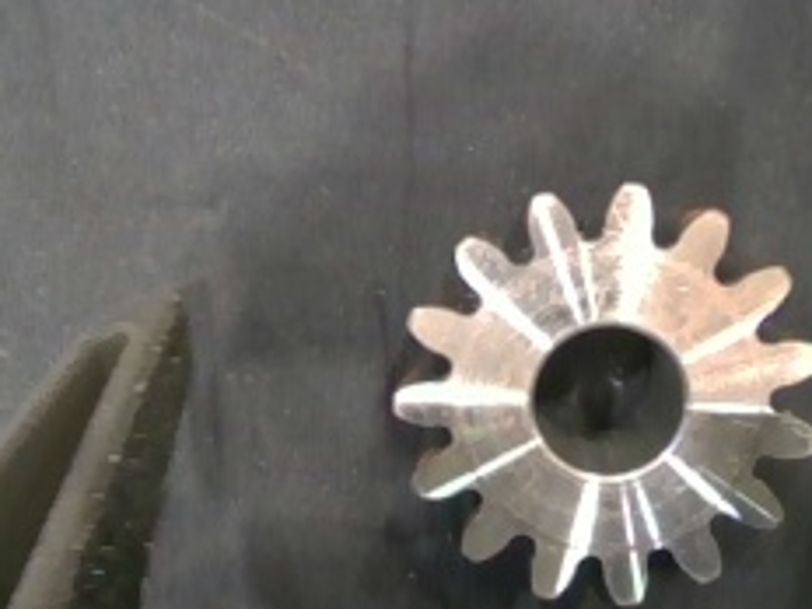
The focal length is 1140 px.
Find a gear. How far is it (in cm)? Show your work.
Location: (600, 404)
Edges: (405, 385), (772, 401)
Size in the image = sqrt((772 - 405)^2 + (401 - 385)^2) = 367 px
Physical size: about 3.5 cm
Distance = focal length * physical size / size in the image = 1140 * 3.5 / 367 = 10.9 cm
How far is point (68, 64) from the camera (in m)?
0.133
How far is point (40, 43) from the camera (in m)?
0.132
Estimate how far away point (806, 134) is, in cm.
13.0
